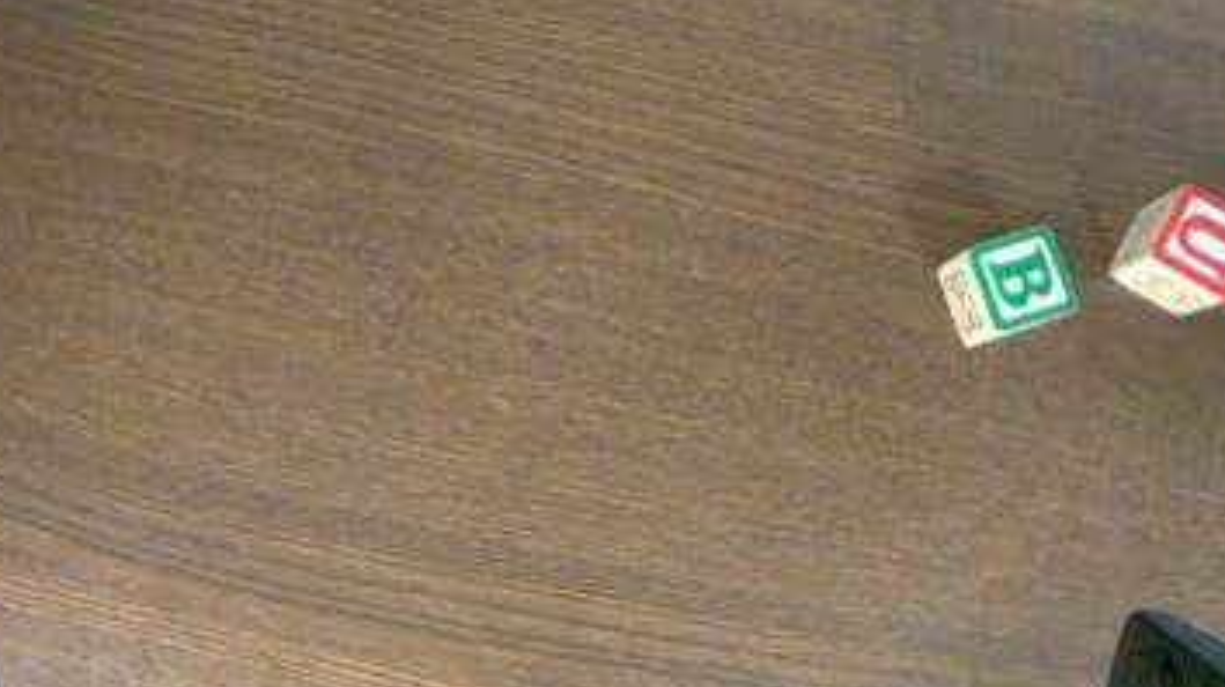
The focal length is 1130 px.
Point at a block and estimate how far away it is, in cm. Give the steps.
Pixel: (1188, 251)
Opposite edges: (1159, 303), (1221, 195)
Size in the image = sqrt((1221 - 1159)**2 + (303 - 195)**2) = 125 px
Real size ~ 4.1 cm
Depth = focal length * real size / size in the image = 1130 * 4.1 / 125 = 37.1 cm
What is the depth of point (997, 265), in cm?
36.9
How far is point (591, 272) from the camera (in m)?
0.401
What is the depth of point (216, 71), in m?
0.419
